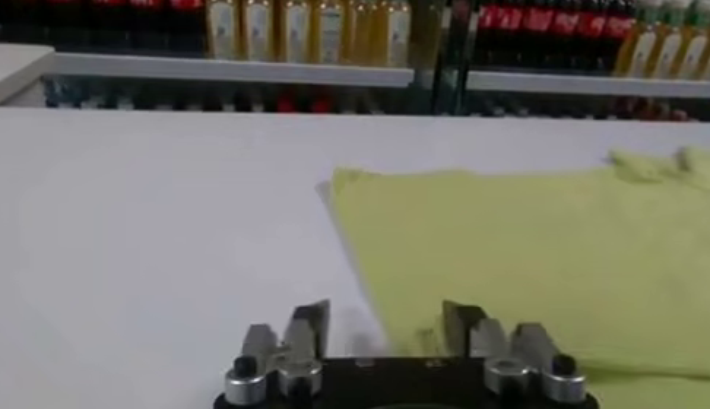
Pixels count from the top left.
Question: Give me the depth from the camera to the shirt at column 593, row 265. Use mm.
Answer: Somewhere near 327 mm.

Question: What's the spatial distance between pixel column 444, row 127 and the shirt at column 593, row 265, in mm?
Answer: Roughly 252 mm in a straight line.

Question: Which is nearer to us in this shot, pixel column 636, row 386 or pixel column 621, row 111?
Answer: Pixel column 636, row 386 is in front.

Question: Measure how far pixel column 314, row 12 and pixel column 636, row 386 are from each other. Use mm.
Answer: The distance is about 914 mm.

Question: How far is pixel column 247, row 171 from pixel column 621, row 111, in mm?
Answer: 1335 mm

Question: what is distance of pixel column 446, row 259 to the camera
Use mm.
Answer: 318 mm.

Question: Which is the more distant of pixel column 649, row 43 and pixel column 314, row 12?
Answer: The farther one is pixel column 649, row 43.

